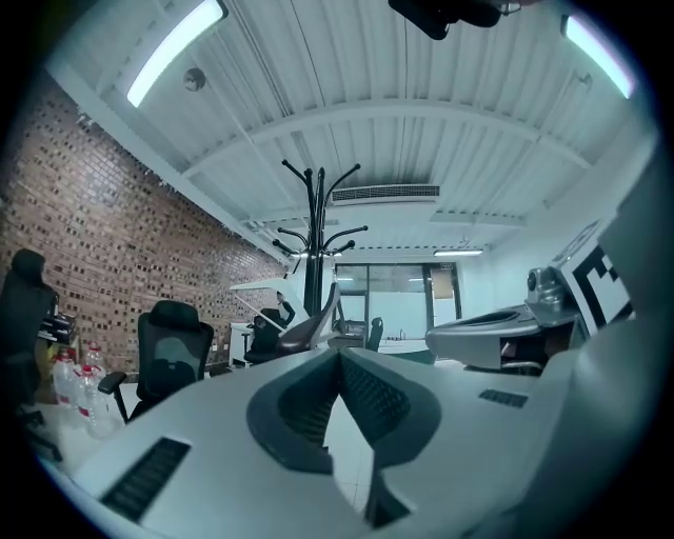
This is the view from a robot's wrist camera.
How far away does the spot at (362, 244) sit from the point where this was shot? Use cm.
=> 573.2 cm.
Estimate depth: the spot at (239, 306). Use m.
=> I'd say 3.875 m.
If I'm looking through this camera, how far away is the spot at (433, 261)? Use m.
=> Roughly 5.855 m from the viewpoint.
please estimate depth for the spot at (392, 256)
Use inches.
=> 231.4 in from the camera.
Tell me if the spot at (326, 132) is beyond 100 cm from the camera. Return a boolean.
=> True
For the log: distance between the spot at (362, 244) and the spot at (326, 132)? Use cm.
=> Around 409.0 cm, point to point.
